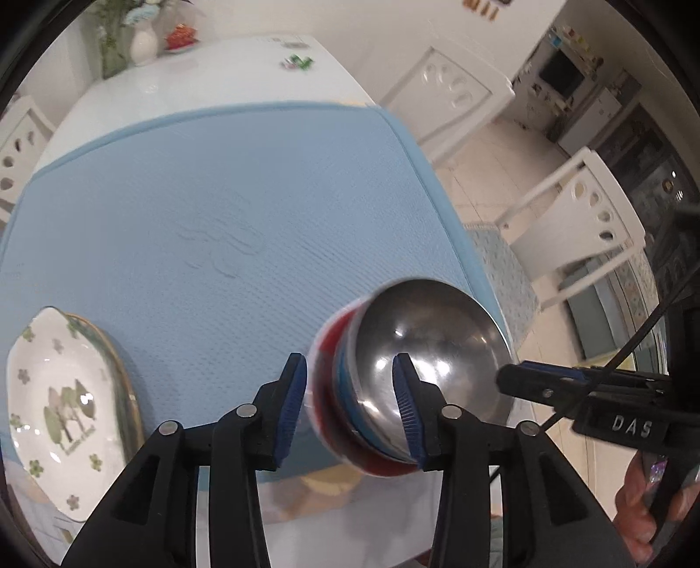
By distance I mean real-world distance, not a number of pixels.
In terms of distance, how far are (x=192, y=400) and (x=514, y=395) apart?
0.237m

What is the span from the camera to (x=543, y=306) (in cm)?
76.7

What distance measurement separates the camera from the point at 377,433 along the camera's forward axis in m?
0.120

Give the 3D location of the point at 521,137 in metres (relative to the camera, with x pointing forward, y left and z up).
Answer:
(2.625, -2.378, 2.101)

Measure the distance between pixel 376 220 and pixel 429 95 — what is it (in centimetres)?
60.9

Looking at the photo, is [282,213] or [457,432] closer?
[457,432]

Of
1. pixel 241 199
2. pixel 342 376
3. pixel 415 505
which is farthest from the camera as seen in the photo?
pixel 241 199

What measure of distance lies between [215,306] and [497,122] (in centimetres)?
382.4

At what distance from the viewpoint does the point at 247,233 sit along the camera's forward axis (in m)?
0.254

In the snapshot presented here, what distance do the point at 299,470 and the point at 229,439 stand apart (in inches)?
6.37

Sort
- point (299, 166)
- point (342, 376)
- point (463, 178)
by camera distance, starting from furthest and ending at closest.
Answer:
point (463, 178), point (299, 166), point (342, 376)

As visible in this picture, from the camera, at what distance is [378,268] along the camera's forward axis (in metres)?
0.273

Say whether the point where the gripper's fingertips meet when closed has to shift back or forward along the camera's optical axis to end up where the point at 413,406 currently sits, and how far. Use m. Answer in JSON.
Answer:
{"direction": "back", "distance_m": 0.046}

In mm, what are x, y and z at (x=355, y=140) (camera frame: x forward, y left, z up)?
(350, -12, 222)

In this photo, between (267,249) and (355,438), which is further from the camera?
(267,249)

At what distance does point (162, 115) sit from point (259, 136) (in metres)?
0.224

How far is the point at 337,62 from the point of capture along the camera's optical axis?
0.513 meters

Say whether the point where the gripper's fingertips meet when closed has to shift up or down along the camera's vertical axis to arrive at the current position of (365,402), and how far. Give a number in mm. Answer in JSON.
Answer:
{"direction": "down", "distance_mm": 20}

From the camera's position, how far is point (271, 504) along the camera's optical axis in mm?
166

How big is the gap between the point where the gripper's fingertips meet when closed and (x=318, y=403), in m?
0.032

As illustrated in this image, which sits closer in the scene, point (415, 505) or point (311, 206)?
point (415, 505)

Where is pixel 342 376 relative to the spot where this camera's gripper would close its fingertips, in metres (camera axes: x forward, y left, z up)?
(0.002, 0.002, -0.009)

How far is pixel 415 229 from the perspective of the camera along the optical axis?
307mm

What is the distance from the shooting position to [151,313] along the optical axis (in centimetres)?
20.0

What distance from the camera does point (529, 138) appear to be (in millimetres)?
2749

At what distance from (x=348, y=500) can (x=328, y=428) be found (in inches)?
4.80

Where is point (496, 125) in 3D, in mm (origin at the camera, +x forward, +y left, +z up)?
(2484, -1875, 2081)
